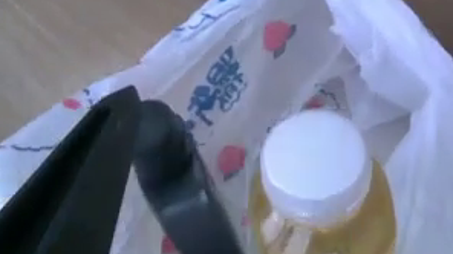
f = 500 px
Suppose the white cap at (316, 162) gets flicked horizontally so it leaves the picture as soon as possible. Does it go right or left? right
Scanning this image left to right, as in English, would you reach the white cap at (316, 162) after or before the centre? after
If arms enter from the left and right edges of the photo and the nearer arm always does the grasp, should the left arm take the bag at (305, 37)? no
